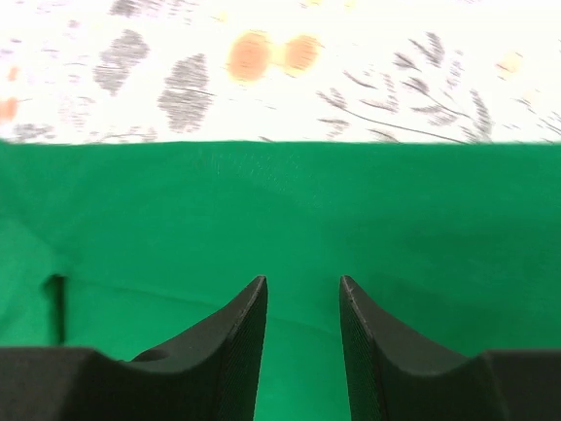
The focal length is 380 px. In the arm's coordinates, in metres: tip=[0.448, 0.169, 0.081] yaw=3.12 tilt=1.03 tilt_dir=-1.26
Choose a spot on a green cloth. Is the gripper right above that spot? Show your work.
Green cloth: pixel (476, 241)
Going straight down, the gripper lands at: (361, 278)
Gap right in the picture ~ 0.059 m
Gap up in the picture ~ 0.018 m
Picture right, in the arm's axes = (cos(yaw), sin(yaw)) = (cos(3.12), sin(3.12)) = (-1.000, 0.022)
Picture up, in the arm's axes = (-sin(yaw), cos(yaw)) = (-0.022, -1.000)
Move = gap right * picture right + gap up * picture up = 0.059 * (-1.000, 0.022) + 0.018 * (-0.022, -1.000) = (-0.059, -0.017) m
Target = tip + move = (0.448, 0.169) + (-0.059, -0.017) = (0.389, 0.152) m
Distance to move = sqrt((-0.059)**2 + (-0.017)**2) = 0.061 m
Lined up (within 0.02 m)? 0.061 >= 0.02, so no
